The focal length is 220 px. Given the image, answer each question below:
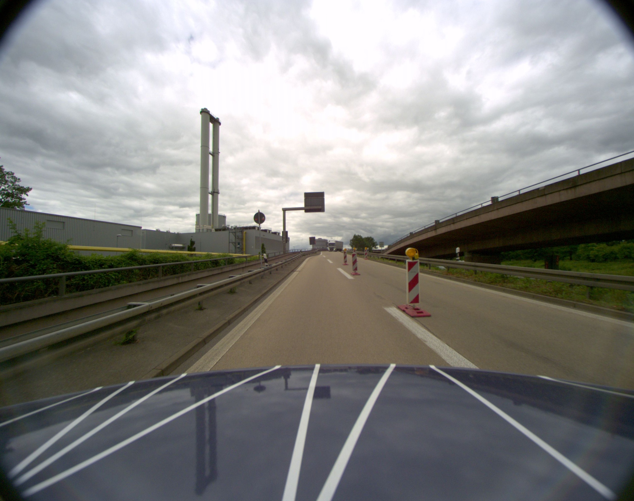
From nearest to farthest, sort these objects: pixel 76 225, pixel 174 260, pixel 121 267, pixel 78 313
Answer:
1. pixel 78 313
2. pixel 121 267
3. pixel 174 260
4. pixel 76 225

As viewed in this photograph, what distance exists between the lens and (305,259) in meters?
29.5

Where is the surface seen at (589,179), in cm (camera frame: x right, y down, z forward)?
(1382, -375, 1132)

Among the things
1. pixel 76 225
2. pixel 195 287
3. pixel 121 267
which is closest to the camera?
pixel 195 287

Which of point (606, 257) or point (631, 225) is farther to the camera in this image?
point (606, 257)

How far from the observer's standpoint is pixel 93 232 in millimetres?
39089

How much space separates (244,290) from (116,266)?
4.52m

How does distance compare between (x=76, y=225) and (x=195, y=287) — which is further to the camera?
(x=76, y=225)

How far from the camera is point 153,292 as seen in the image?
16.4ft

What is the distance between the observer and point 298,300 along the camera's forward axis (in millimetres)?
7651

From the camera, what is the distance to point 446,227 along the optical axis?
72.8 ft

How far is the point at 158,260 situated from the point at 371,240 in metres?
73.5

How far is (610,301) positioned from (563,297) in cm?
79

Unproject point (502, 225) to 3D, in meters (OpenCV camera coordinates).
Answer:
(14.90, -2.25, 17.97)

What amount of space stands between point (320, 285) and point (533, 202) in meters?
14.5

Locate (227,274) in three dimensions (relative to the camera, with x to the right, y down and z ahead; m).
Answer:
(-3.62, 0.84, 8.89)

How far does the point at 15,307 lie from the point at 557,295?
14092 mm

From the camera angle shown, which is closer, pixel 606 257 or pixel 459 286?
pixel 459 286

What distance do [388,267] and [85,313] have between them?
57.9ft

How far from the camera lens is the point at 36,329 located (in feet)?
9.62

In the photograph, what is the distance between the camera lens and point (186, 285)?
6204 mm

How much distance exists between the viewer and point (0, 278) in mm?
5145

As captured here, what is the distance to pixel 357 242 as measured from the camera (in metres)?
70.2
